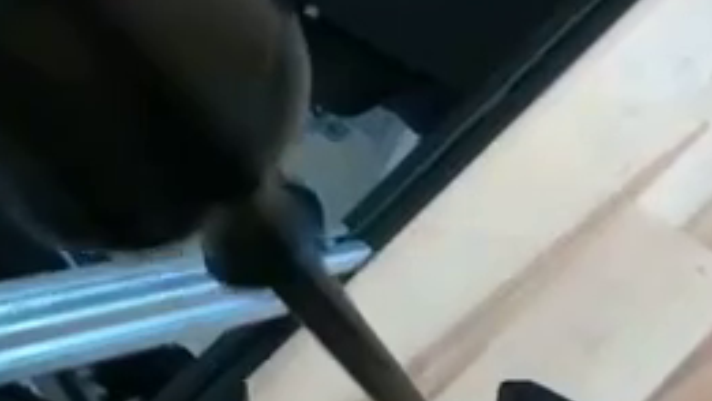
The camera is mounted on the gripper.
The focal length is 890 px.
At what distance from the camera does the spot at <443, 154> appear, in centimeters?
32.1 centimeters

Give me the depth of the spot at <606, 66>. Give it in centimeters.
31.4 centimeters

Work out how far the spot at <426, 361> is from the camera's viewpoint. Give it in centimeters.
29.3 centimeters

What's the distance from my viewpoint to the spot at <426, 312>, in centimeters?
29.9 centimeters

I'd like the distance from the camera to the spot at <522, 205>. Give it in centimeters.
30.4 centimeters

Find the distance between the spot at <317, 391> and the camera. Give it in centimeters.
29.6 centimeters

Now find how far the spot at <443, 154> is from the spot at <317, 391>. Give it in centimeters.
9.5 centimeters

